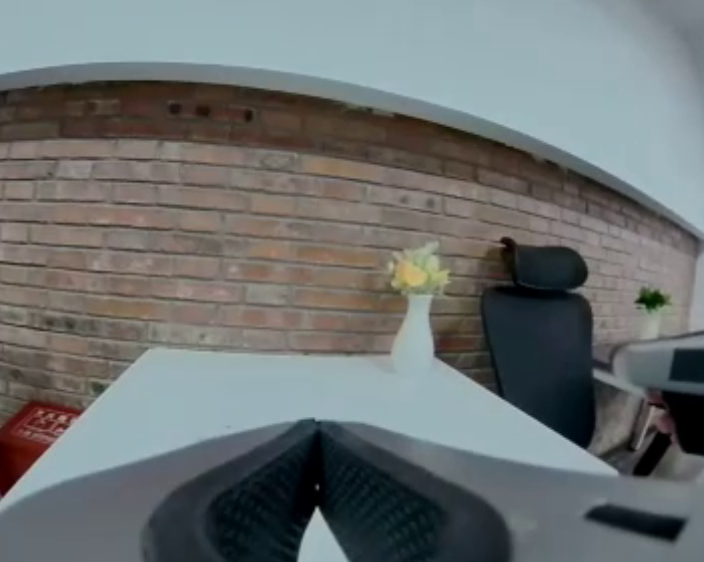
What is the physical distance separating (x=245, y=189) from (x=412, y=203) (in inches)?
18.34

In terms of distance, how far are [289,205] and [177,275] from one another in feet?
1.126

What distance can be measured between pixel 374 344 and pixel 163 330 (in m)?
0.581

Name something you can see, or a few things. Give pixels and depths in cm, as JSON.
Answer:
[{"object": "vase", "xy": [412, 328], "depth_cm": 73.5}]

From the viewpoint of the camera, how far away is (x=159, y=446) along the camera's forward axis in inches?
13.52

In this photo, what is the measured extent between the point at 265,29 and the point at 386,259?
26.32 inches

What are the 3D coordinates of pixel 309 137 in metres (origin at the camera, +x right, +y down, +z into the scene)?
(-0.107, -0.384, 0.755)

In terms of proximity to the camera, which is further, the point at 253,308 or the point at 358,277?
the point at 358,277

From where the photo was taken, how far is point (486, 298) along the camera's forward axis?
0.815m

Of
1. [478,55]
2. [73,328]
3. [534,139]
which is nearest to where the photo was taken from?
[73,328]

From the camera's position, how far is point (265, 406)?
0.518 meters

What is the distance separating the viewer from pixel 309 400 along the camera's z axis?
22.30 inches

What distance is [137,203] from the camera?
2.104 ft

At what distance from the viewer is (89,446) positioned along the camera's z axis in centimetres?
29.2

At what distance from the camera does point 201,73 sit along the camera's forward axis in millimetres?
569

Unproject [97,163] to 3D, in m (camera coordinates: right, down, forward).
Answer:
(-0.656, -0.308, 0.595)

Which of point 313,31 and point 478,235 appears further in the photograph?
point 478,235

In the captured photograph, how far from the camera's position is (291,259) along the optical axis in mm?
774
